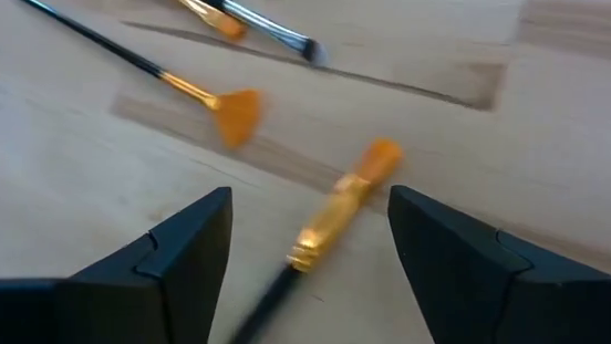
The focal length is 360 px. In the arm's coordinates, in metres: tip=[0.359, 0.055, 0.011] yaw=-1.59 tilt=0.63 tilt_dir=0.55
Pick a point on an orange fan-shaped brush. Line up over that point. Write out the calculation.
Orange fan-shaped brush: pixel (172, 80)
Spot straight below the gripper: (336, 204)
Offset right in the picture ~ -0.072 m
Offset up in the picture ~ 0.054 m
Picture right, in the arm's axes = (cos(yaw), sin(yaw)) = (cos(-1.59), sin(-1.59)) = (-0.019, -1.000)
Picture up, in the arm's axes = (-sin(yaw), cos(yaw)) = (1.000, -0.019)
Move = offset right * picture right + offset up * picture up = -0.072 * (-0.019, -1.000) + 0.054 * (1.000, -0.019) = (0.055, 0.071) m
Target = tip + move = (0.359, 0.055) + (0.055, 0.071) = (0.414, 0.126) m
Length of the move = sqrt(0.055**2 + 0.071**2) = 0.090 m
Already lined up (within 0.02 m)? 0.090 >= 0.02, so no
